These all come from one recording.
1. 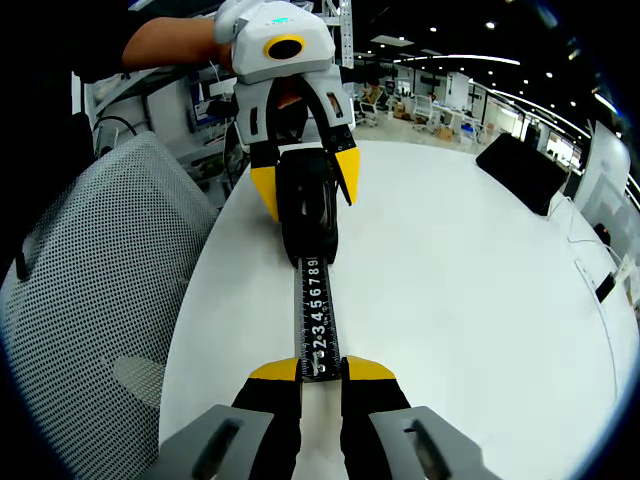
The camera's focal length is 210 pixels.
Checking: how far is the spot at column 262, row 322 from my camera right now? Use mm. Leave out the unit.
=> 149
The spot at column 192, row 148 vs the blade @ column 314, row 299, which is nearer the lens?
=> blade @ column 314, row 299
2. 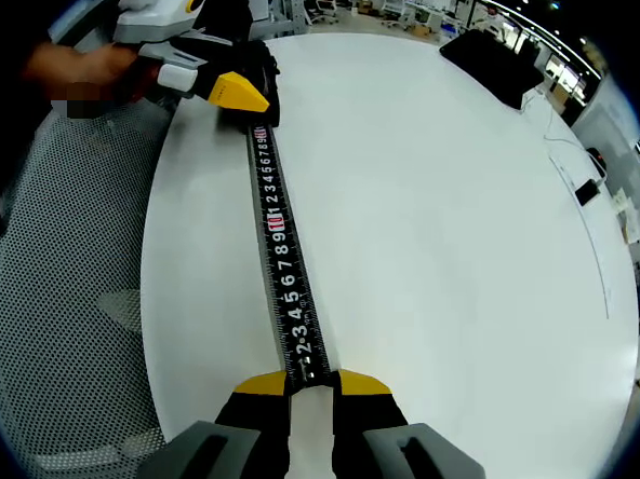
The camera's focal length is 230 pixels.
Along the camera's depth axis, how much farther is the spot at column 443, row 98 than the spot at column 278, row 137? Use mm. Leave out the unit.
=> 46
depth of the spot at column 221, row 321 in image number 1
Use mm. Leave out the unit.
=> 149
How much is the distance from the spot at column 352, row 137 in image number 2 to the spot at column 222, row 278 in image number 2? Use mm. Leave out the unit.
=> 163
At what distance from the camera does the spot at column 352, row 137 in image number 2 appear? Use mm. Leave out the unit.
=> 196
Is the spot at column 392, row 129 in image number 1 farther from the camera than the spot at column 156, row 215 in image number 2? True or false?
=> True.
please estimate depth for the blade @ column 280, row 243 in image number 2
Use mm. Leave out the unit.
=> 133
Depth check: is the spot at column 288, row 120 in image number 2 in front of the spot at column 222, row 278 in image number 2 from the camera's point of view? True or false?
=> False.
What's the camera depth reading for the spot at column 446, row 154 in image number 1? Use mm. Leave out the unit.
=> 428
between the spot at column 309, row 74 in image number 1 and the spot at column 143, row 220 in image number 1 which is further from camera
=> spot at column 143, row 220 in image number 1
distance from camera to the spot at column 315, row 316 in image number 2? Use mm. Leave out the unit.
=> 116
